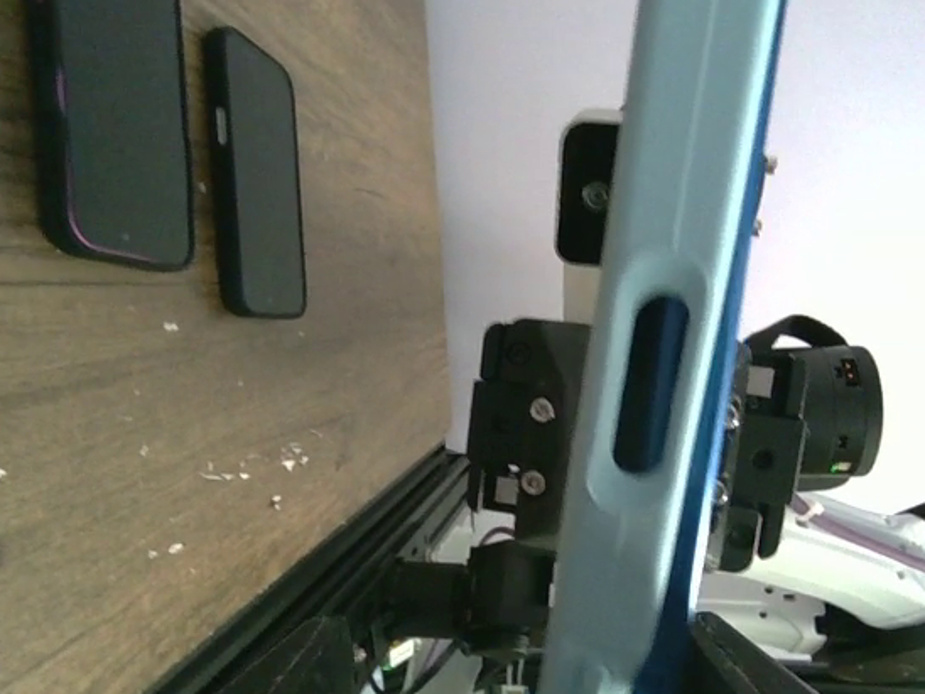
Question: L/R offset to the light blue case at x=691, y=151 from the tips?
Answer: right: 17 millimeters

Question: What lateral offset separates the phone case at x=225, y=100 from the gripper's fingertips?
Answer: left: 147 millimeters

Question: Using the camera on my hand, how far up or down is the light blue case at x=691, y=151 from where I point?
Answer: up: 67 millimeters

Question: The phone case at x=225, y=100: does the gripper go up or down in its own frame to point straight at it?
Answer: up

